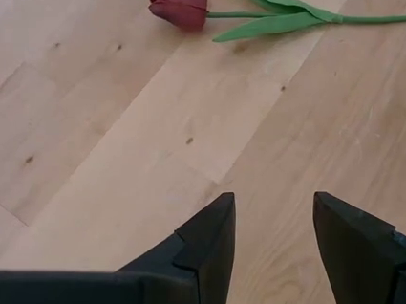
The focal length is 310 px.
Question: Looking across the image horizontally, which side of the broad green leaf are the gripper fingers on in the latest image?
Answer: Left

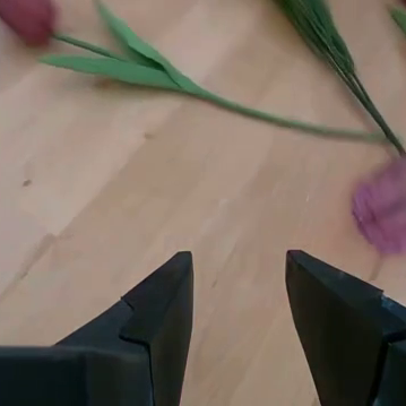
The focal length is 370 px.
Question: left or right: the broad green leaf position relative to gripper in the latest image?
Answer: Left

